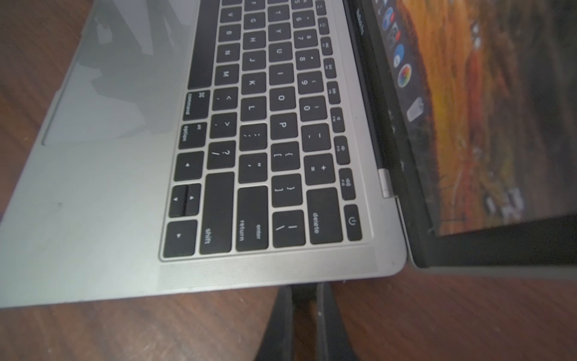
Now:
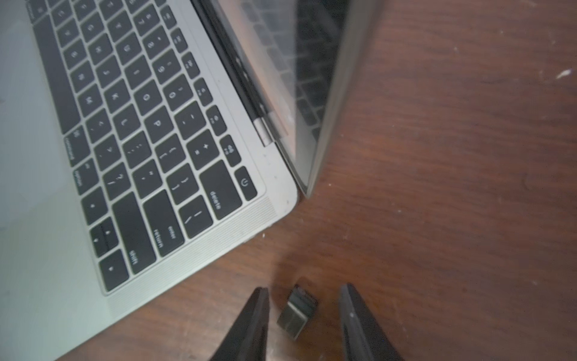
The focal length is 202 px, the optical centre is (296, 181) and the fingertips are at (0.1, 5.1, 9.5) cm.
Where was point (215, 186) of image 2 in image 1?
[320, 209]
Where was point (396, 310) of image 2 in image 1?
out of view
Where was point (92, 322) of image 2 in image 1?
[134, 282]
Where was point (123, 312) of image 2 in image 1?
[171, 288]
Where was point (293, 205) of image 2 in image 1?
[398, 270]
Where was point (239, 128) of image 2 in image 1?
[362, 168]
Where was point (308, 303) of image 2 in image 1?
out of view
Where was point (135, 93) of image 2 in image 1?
[271, 89]
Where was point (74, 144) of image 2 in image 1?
[195, 103]
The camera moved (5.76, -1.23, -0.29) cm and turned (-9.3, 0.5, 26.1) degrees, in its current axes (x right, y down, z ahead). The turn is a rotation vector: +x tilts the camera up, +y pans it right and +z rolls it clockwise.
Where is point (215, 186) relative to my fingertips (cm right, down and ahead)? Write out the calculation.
Match in image 1: (320, 209)
Lens distortion: small
With the camera's turn undone = (320, 209) rotated by (9.3, -0.5, -26.1) degrees = (321, 164)
Disparity in x = 321 - 215 = 106 px
Pixels from centre = 321 - 296 = 25 px
Depth = (focal length * move right - pixels from centre * move ahead) / disparity = (202 * 5.76 - 25 * (-0.29)) / 106 = (1163.52 - (-7.25)) / 106 = 1170.77 / 106 = 11.0 cm
Right of the camera = (x - centre x) * depth / focal length = (215 - 296) * 11.0 / 202 = -4.4 cm
Down from the camera = (y - centre y) * depth / focal length = (186 - 181) * 11.0 / 202 = 0.3 cm
Offset = (right, down, depth) - fingertips = (-4.4, 0.3, 11.0) - (0.1, 5.1, 9.5) = (-4.5, -4.8, 1.5) cm
Would closing now pinch that exact spot? no
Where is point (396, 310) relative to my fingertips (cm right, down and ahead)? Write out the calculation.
Match in image 1: out of view, so can't triangulate
Estimated depth: about 9.3 cm
Right of the camera: about 4.6 cm
Down from the camera: about 5.5 cm
Offset = (right, down, depth) - fingertips = (4.6, 5.5, 9.3) - (0.1, 5.1, 9.5) = (4.5, 0.4, -0.2) cm
Would closing now pinch that exact spot? maybe
